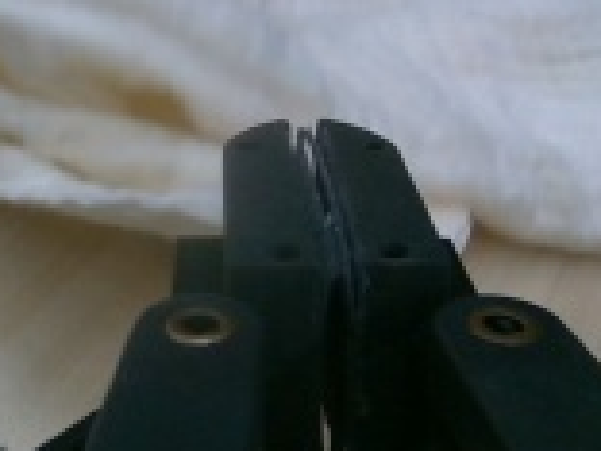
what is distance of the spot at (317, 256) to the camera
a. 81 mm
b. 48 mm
a.
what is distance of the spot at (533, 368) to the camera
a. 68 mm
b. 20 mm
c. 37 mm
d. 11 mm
a.
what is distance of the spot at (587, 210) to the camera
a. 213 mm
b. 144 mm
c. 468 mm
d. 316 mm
a.
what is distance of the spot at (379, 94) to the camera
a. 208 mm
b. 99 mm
a.
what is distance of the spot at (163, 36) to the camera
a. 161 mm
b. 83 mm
a.
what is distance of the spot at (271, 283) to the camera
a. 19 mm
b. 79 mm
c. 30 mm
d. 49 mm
b.
